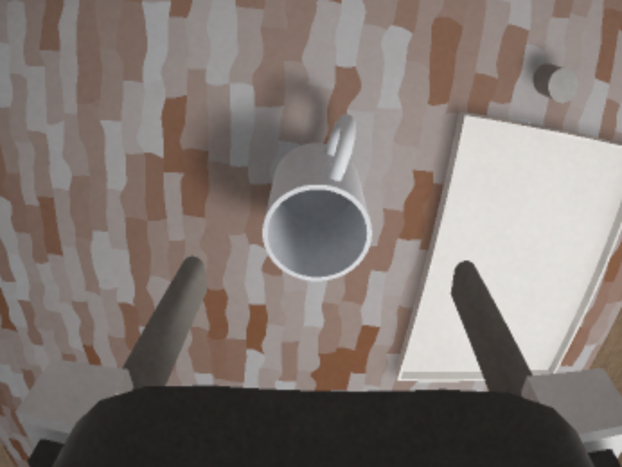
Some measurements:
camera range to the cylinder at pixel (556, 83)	297 mm.
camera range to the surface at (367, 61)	321 mm.
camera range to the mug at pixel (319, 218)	378 mm.
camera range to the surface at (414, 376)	459 mm.
